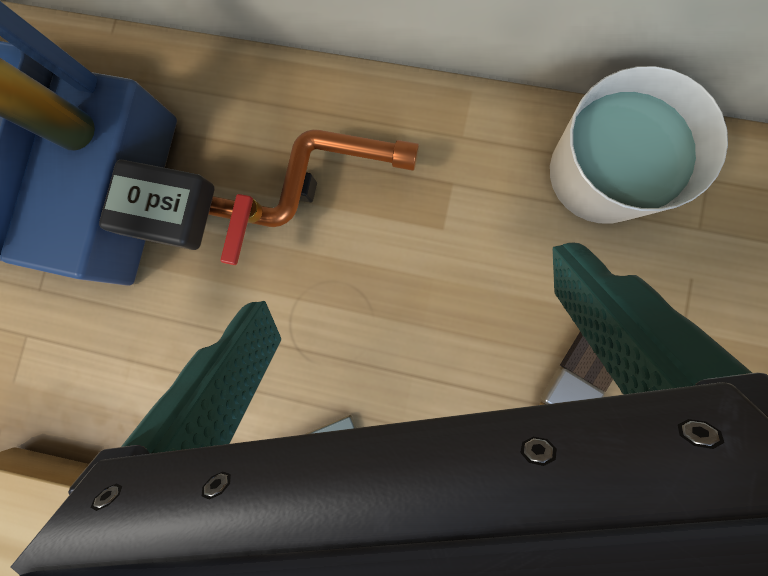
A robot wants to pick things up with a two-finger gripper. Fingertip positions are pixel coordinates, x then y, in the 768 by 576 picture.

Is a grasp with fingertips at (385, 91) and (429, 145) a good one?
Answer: No

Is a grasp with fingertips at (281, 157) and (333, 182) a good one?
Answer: Yes

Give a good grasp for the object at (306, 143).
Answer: [[280, 161], [323, 227]]

